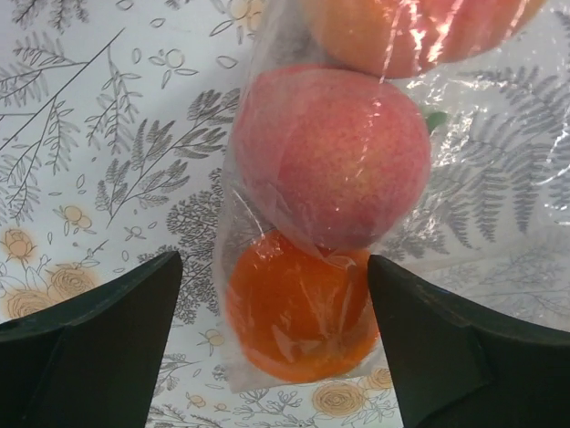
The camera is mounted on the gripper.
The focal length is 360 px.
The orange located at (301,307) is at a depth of 5.3 inches.
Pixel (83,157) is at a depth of 7.3 inches.
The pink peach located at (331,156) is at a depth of 4.5 inches.
